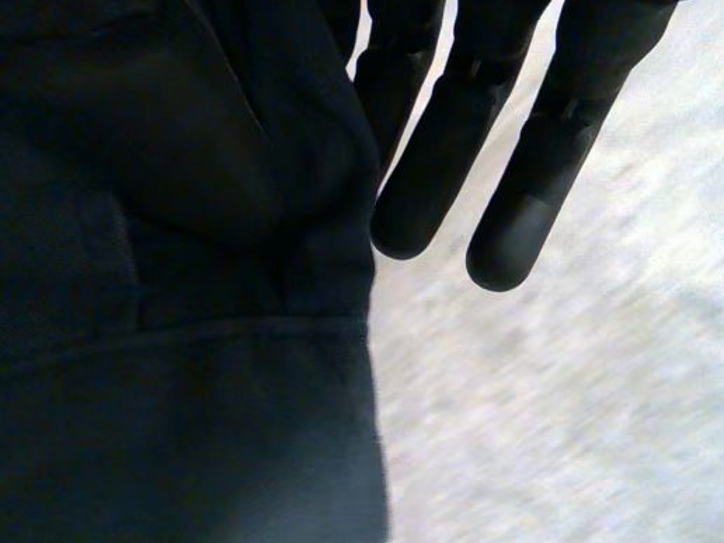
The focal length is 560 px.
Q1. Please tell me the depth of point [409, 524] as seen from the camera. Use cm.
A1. 64.2 centimetres

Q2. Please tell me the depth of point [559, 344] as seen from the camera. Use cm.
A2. 62.7 centimetres

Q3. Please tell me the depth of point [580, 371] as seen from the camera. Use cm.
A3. 61.6 centimetres

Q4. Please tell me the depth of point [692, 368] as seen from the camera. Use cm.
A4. 58.6 centimetres

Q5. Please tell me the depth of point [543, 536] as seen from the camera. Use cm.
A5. 60.0 centimetres

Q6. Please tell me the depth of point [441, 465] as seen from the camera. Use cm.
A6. 64.2 centimetres

